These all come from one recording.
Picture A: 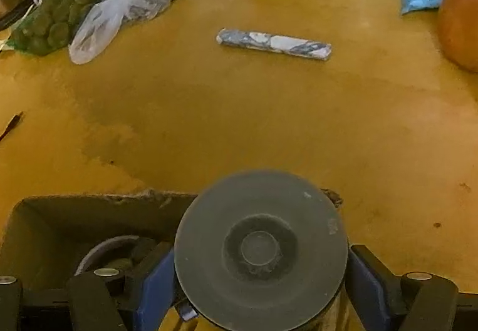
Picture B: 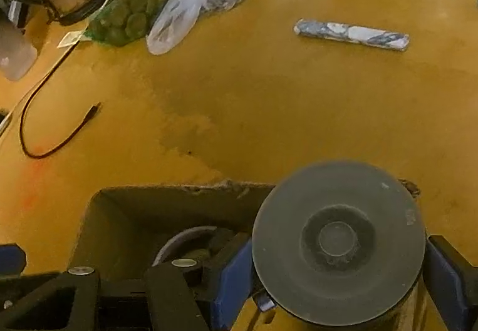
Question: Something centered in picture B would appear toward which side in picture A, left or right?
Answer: Left

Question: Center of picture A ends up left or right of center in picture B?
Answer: Right

